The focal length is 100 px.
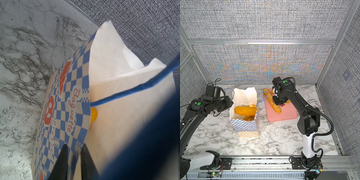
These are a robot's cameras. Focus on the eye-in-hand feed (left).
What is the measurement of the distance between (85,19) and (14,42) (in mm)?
310

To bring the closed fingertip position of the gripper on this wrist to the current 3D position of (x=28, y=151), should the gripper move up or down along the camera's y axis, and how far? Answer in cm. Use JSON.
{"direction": "down", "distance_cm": 12.0}

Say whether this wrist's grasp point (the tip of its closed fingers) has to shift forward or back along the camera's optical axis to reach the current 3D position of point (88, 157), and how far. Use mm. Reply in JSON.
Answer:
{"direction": "back", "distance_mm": 19}

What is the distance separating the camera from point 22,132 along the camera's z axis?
0.263 meters

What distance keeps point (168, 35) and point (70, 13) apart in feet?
1.529

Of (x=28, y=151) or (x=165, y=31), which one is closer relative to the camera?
(x=28, y=151)

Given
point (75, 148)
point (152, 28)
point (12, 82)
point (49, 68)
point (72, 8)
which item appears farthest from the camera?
point (152, 28)

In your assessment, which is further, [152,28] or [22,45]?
[152,28]

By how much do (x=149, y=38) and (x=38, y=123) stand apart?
633 mm

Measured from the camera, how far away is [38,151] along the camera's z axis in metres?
0.136

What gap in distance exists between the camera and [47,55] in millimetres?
327

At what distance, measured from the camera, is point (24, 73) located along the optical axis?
27.9cm

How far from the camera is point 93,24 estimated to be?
0.476 meters

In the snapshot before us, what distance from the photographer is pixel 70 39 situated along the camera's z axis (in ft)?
1.279

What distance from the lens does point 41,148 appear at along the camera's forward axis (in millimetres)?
125

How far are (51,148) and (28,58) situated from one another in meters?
0.274

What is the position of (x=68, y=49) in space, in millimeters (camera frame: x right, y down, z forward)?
(-86, -143, 379)

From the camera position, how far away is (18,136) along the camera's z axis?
25.7cm

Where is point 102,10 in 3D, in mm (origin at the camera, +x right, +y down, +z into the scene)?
(47, -318, 451)

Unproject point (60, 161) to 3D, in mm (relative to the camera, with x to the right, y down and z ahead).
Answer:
(-22, 49, 71)

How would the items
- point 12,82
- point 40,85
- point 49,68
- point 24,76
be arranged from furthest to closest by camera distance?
point 49,68
point 40,85
point 24,76
point 12,82

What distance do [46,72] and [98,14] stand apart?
0.348 metres

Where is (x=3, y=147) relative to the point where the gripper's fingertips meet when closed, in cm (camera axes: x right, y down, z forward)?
(-21.7, 9.3, 14.1)

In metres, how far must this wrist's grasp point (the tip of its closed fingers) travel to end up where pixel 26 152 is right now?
0.272

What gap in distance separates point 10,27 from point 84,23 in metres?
0.289

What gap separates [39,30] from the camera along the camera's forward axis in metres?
0.316
